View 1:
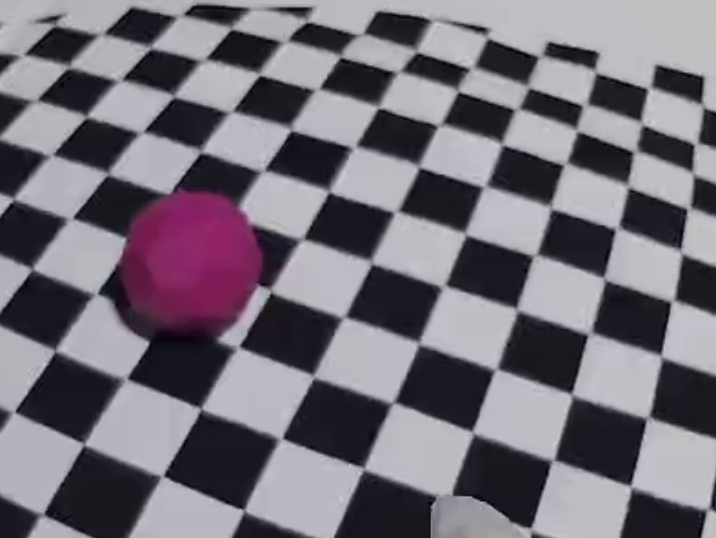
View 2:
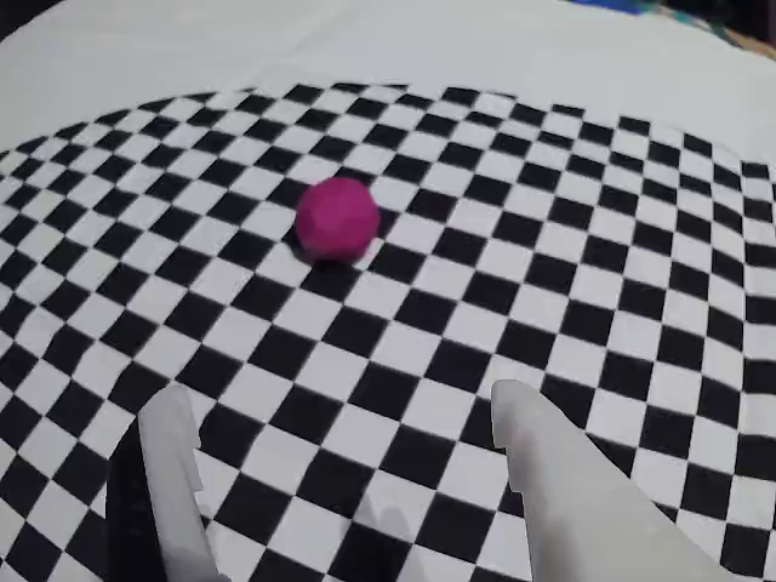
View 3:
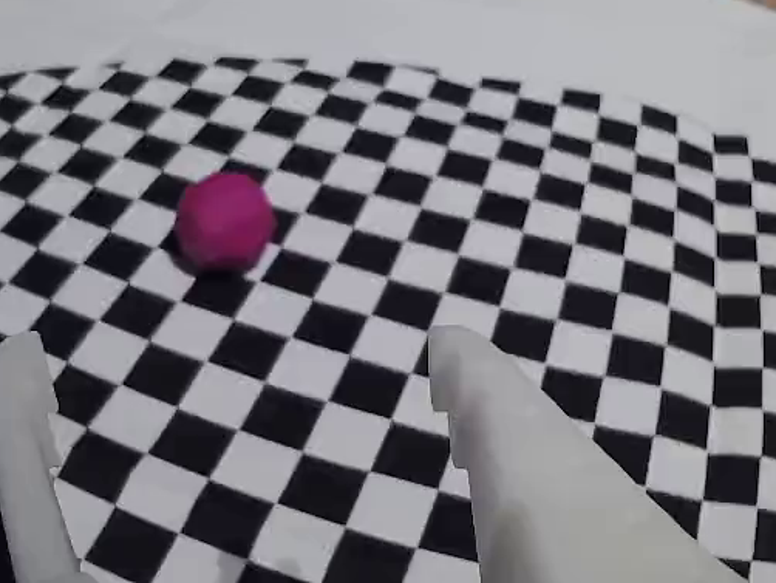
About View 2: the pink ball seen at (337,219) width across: 33 mm
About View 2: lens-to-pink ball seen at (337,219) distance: 249 mm
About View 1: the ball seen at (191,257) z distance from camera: 222 mm
